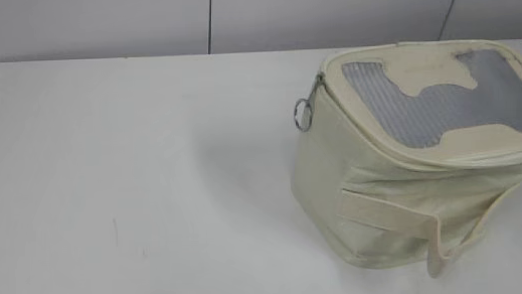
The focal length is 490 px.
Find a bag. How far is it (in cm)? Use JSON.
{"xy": [418, 138], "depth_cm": 35.7}
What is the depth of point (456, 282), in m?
0.427
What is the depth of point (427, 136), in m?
0.358
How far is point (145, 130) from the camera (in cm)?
56.7
